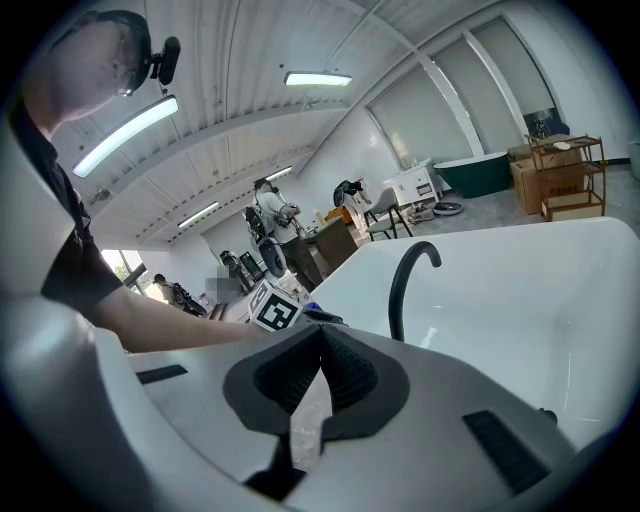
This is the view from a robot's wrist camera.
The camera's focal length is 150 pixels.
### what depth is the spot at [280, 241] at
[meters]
roughly 1.608 meters

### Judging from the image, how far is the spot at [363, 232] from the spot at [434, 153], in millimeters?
roughly 2330 millimeters

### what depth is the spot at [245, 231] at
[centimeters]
roughly 489.0 centimeters

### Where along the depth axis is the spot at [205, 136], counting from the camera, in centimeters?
roughly 154.3 centimeters

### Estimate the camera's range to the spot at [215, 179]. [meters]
roughly 3.026 meters

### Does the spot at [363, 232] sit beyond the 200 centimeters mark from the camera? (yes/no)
yes

